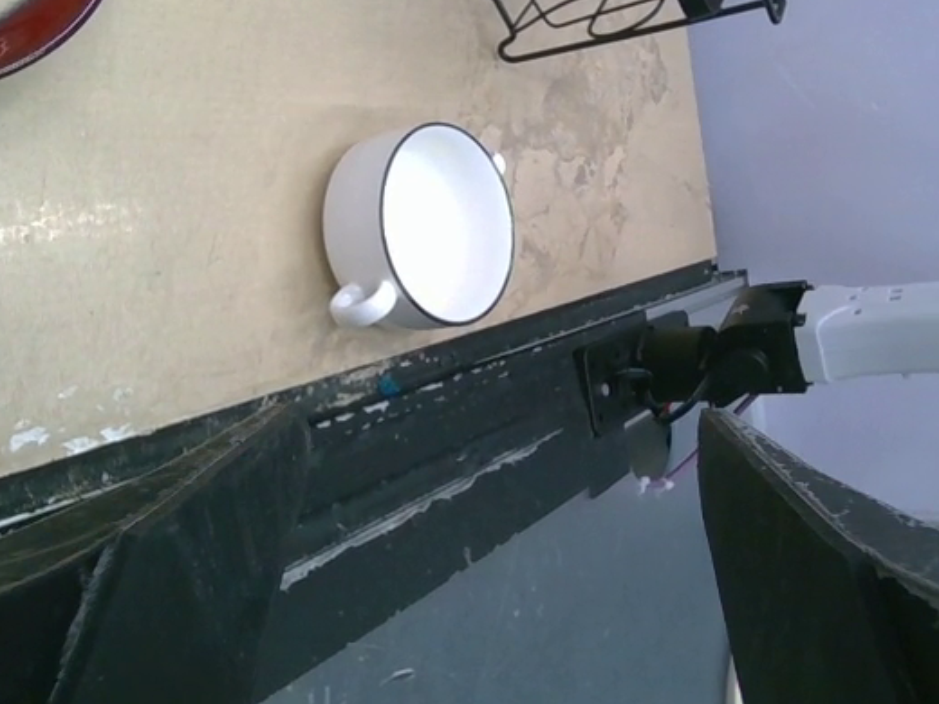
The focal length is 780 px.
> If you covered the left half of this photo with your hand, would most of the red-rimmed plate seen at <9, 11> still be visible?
no
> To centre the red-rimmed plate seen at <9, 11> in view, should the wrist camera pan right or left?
left
